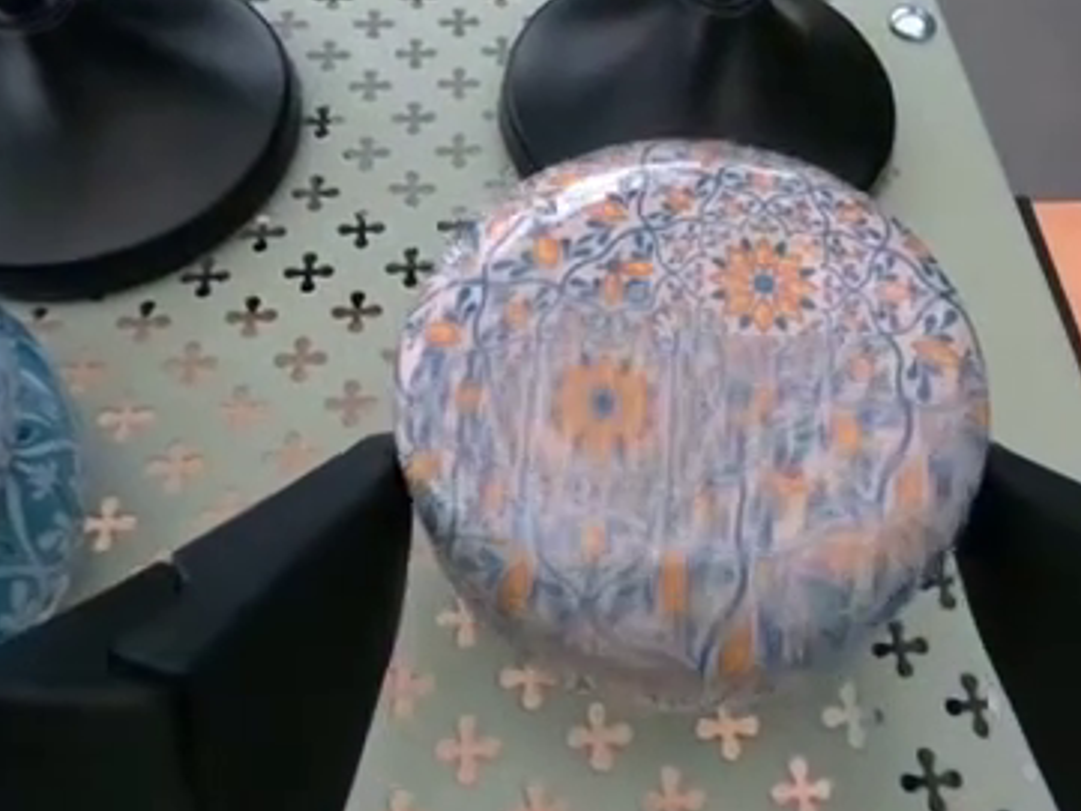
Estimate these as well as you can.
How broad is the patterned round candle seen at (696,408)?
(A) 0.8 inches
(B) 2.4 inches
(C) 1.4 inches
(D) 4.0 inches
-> (B)
